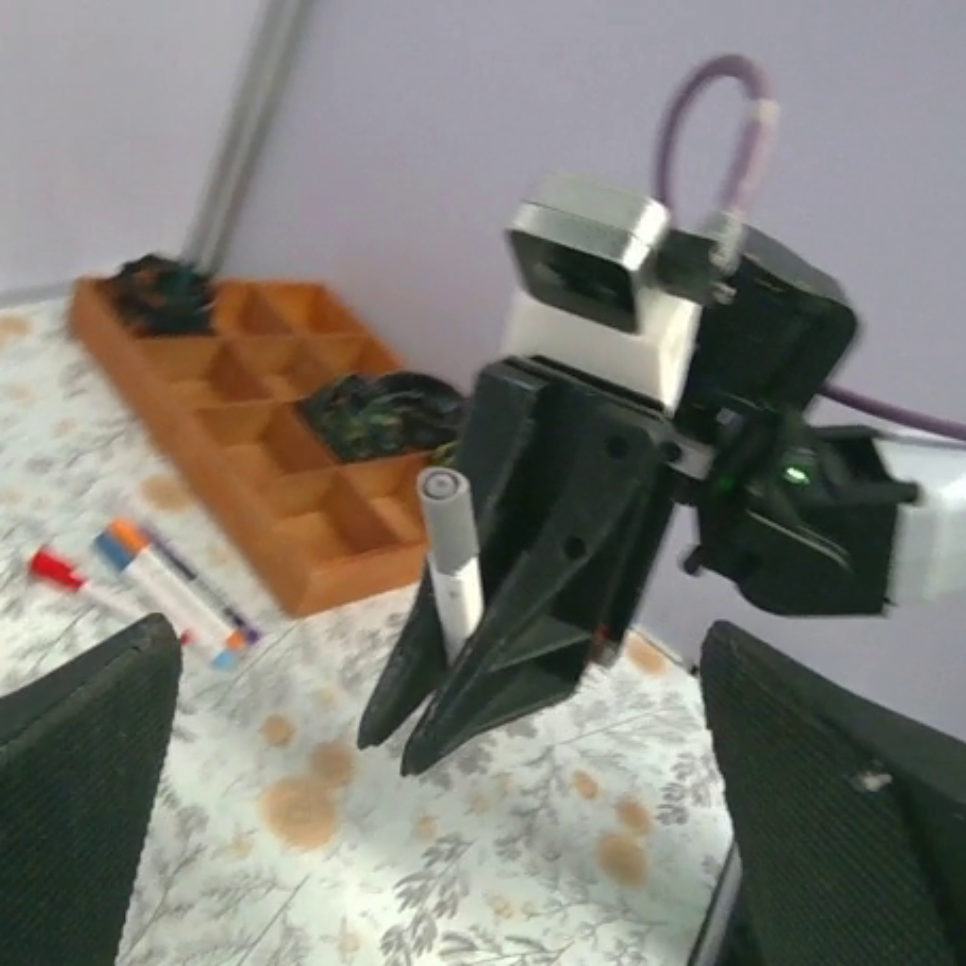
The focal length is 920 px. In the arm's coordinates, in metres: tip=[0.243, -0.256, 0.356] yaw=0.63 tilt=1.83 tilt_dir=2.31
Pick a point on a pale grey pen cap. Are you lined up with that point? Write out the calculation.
Pale grey pen cap: at (443, 488)
Spot straight below the gripper: below the picture
Offset right in the picture ≈ 0.010 m
Offset up in the picture ≈ 0.089 m
Picture right, in the arm's axes = (cos(yaw), sin(yaw)) = (cos(0.63), sin(0.63)) = (0.808, 0.589)
Picture up, in the arm's axes = (-sin(yaw), cos(yaw)) = (-0.589, 0.808)
Move = offset right × picture right + offset up × picture up = 0.010 × (0.808, 0.589) + 0.089 × (-0.589, 0.808) = (-0.044, 0.078) m
Target = tip + move = (0.243, -0.256) + (-0.044, 0.078) = (0.199, -0.178) m
Length of the move = √((-0.044)² + 0.078²) = 0.090 m
Lined up (within 0.02 m)? 0.090 ≥ 0.02, so no
